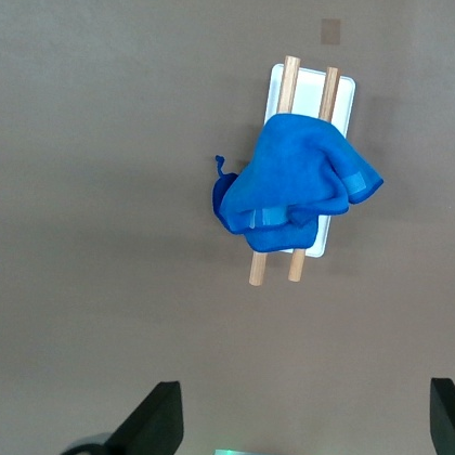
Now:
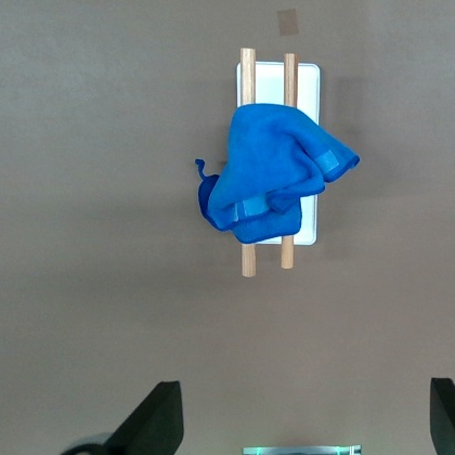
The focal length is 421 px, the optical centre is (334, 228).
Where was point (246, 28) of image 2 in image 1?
[288, 31]
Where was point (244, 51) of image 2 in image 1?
[289, 59]
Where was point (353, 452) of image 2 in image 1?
out of view
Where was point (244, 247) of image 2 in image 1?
[255, 255]
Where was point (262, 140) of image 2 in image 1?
[294, 152]
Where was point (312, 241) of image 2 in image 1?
[320, 253]
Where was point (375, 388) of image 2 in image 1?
[358, 407]
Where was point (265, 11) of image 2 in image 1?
[310, 17]
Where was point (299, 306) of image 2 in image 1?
[295, 316]
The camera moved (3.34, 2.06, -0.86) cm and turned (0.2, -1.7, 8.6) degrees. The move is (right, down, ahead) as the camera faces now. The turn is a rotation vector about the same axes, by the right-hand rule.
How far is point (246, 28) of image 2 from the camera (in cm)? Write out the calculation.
Same point in image 1: (288, 31)
Lens distortion: small
Without the rotation = (288, 31) rotated by (-0.2, 1.7, -8.6) degrees = (272, 42)
Disparity in x = 272 - 246 = 26 px
Pixels from centre = 272 - 334 = -62 px
Depth = (focal length * move right - pixels from centre * move ahead) / disparity = (421 * 3.34 - (-62) * (-0.86)) / 26 = (1406.14 - 53.32) / 26 = 1352.82 / 26 = 52.0 cm
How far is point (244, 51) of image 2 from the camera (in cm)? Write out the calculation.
Same point in image 1: (289, 59)
Lens distortion: small
Without the rotation = (289, 59) rotated by (-0.2, 1.7, -8.6) degrees = (277, 69)
Disparity in x = 277 - 244 = 33 px
Pixels from centre = 277 - 334 = -57 px
Depth = (focal length * move right - pixels from centre * move ahead) / disparity = (421 * 3.34 - (-57) * (-0.86)) / 33 = (1406.14 - 49.02) / 33 = 1357.12 / 33 = 41.1 cm
